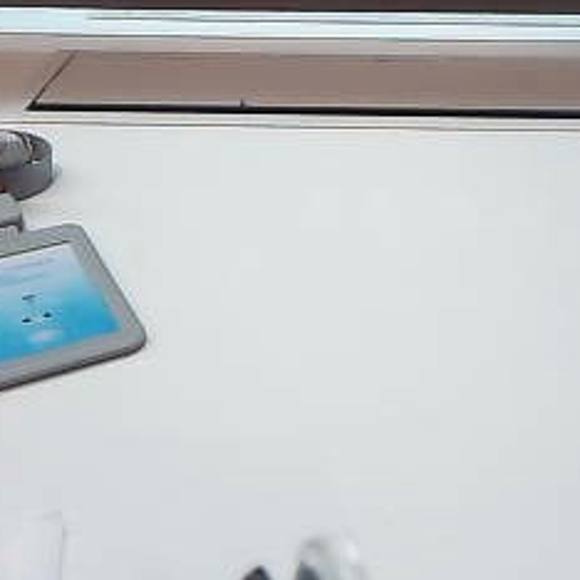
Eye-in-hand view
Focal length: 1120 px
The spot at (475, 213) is 0 mm above the table.
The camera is 249 mm above the table.
